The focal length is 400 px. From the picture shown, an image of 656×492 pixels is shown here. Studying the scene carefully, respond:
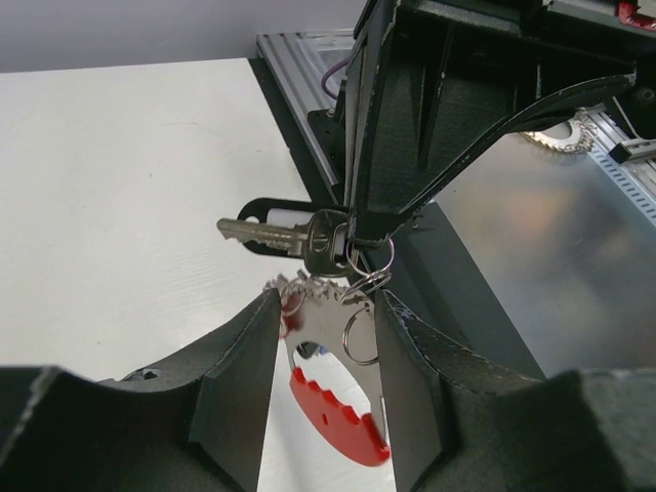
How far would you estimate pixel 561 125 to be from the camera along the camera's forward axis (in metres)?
0.712

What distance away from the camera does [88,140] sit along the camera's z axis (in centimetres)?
50.1

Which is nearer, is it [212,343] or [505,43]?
[212,343]

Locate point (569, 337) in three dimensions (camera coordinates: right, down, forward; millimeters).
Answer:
(283, 101, 471)

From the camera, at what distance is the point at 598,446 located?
3.2 centimetres

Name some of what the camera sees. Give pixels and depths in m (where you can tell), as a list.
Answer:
- plain silvery key [297, 238]: 0.145 m
- red handle [343, 414]

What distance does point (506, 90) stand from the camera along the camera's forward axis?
0.149m

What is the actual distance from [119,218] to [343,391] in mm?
310

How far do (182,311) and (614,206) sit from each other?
2.104 feet

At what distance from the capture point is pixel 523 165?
0.629m

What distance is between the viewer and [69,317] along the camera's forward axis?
0.382m

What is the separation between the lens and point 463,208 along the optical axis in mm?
553

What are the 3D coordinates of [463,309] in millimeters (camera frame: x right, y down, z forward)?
(154, 66, 464)

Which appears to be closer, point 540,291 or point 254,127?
point 540,291

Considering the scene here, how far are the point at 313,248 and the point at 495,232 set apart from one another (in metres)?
0.458

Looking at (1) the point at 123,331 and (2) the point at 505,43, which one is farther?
(1) the point at 123,331

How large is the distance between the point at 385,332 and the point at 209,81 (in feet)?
1.962

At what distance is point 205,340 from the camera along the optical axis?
0.314ft
